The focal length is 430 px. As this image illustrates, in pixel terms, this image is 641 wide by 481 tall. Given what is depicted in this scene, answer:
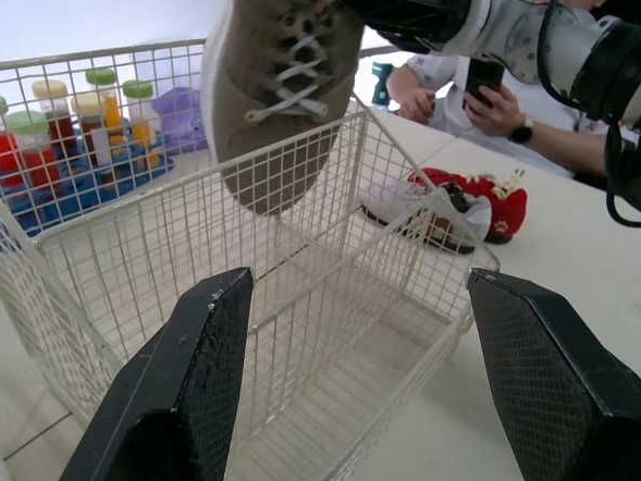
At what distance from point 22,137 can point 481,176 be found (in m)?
0.513

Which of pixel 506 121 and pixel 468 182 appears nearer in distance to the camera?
pixel 468 182

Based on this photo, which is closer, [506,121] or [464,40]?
[464,40]

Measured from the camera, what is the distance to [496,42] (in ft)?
0.993

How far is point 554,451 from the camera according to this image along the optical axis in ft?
0.214

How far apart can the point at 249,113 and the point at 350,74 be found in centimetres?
7.2

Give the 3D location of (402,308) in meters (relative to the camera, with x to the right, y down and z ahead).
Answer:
(0.080, 0.067, 0.420)

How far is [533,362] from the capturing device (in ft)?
0.236

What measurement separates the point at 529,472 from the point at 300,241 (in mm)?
395

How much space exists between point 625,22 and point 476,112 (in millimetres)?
661

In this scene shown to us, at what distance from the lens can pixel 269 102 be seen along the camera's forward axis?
271 millimetres

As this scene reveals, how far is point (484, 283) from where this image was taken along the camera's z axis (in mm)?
95

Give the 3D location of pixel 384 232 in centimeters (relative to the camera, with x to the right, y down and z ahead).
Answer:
(4.2, -0.5, 28.3)

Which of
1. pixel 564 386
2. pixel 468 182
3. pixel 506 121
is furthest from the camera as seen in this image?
pixel 506 121

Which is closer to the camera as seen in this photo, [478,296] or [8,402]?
[478,296]

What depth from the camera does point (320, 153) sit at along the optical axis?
0.317 meters

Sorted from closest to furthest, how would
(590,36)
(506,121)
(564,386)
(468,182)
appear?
1. (564,386)
2. (590,36)
3. (468,182)
4. (506,121)

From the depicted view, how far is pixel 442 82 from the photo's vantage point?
107.7 centimetres

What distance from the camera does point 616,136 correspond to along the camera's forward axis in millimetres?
289

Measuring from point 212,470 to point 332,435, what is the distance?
26.6cm

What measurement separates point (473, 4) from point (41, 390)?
16.06 inches

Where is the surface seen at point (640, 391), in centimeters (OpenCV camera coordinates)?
(4.5, 2.1, 5.8)

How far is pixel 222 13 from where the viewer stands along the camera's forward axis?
25.4cm
